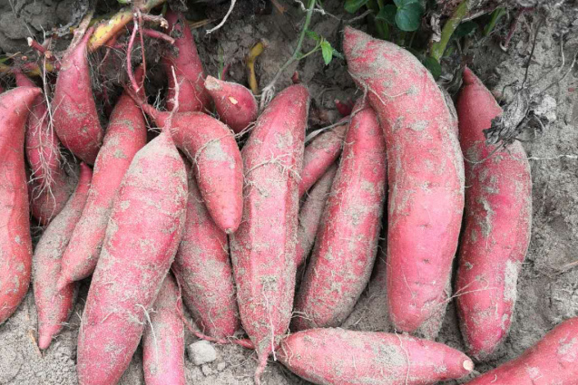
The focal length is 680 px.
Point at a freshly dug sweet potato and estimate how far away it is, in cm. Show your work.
Pixel: (412, 174)
Edge pixels: (393, 43), (434, 315)
Apparent size = sqrt((434 - 393)^2 + (315 - 43)^2) = 275 px
Real size: about 19.7 cm
Depth = focal length * real size / apparent size = 680 * 19.7 / 275 = 48.7 cm
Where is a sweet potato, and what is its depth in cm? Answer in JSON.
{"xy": [269, 224], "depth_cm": 49.0}
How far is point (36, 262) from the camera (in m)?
0.50
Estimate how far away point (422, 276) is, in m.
0.48
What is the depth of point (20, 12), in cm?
54.6
